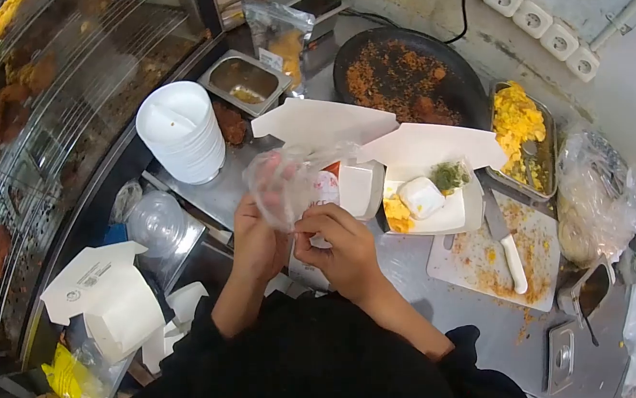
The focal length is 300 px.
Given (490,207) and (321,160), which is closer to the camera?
(321,160)

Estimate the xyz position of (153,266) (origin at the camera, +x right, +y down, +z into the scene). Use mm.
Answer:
(-324, 127, 507)

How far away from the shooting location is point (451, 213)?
55.9 cm

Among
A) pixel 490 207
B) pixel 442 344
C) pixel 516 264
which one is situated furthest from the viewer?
pixel 490 207

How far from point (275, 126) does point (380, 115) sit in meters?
0.179

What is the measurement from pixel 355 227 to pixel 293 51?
16.06 inches

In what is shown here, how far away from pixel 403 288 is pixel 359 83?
1.401 ft

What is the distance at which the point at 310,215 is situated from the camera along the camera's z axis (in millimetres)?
298

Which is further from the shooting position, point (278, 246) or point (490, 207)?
point (490, 207)

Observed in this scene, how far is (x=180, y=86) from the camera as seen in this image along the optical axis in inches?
17.72

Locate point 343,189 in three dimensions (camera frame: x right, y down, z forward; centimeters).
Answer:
(4.9, -1.8, 58.3)

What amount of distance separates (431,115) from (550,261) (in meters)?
0.458

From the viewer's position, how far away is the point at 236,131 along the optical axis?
59.3cm

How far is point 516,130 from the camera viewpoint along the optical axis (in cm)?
53.5

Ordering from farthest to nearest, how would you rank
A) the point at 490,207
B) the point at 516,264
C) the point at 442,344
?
1. the point at 490,207
2. the point at 516,264
3. the point at 442,344

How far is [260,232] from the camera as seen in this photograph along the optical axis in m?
0.300

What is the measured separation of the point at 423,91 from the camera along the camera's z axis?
0.618 m

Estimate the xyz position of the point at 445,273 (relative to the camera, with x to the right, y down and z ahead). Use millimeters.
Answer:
(250, 144, 531)

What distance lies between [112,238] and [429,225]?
0.649m

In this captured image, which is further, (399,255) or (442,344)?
(399,255)

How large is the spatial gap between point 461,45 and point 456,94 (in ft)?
0.608

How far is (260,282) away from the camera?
1.041 ft

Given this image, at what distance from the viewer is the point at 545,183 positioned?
0.559 m
